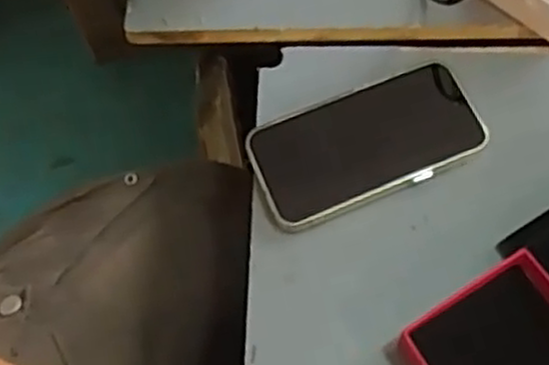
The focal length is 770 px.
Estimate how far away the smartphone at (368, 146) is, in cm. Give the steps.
Opposite edges: (259, 188), (471, 105)
Actual span across the view ≈ 14.8 cm
Span in pixels = sqrt((471 - 259)^2 + (188 - 105)^2) = 228 px
Depth = focal length * actual span / span in pixels = 770 * 14.8 / 228 = 50.0 cm
